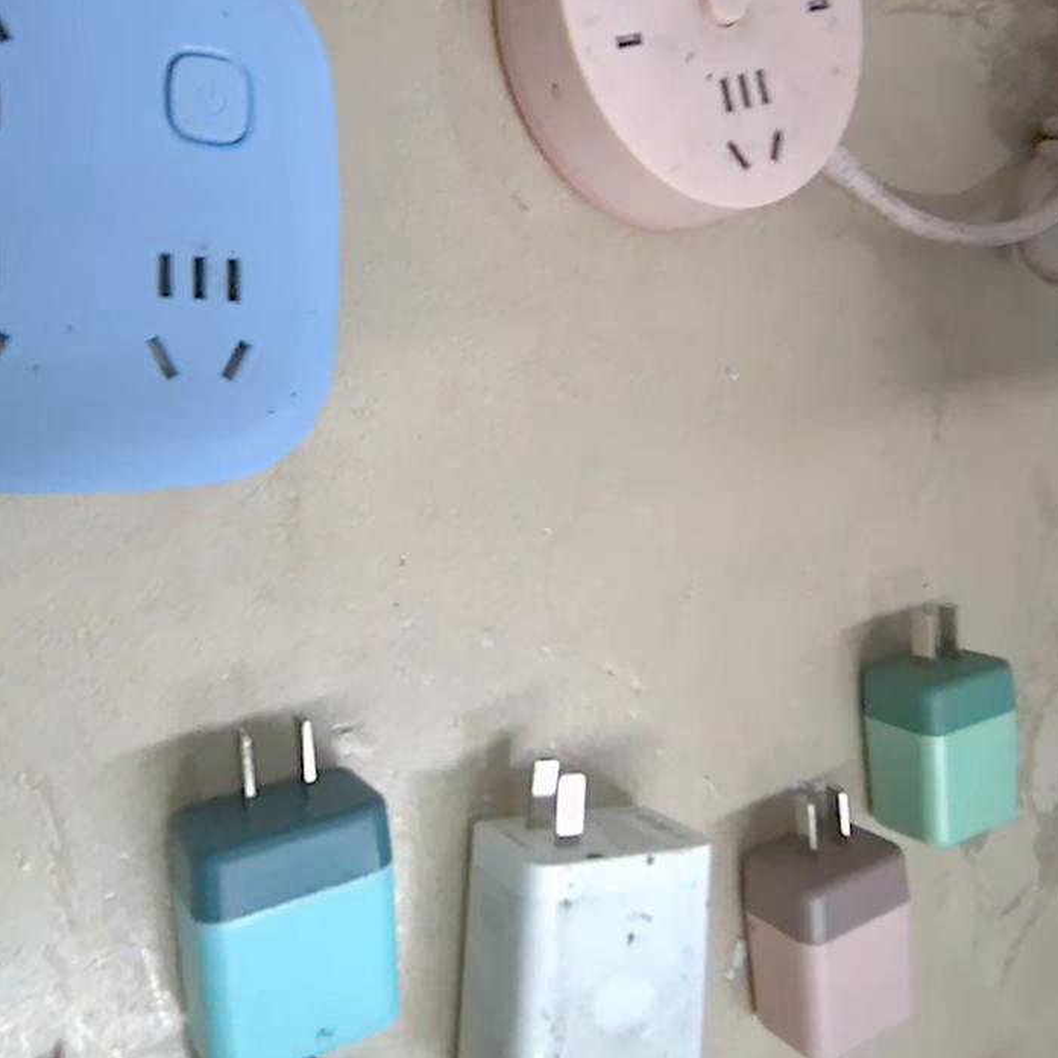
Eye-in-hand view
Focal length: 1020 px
> will need to grip the mint green plug seen at (943, 699), how wide is it
Close to 46 mm.
> what's the real distance the white plug seen at (588, 882) to the teal plug seen at (275, 856)
Around 73 mm.
> From where this photo was taken, how far away is the white plug seen at (588, 882)?
Estimated at 230 mm.
> Need to know the nearer one: the teal plug seen at (275, 856) or the mint green plug seen at (943, 699).
I'd say the teal plug.
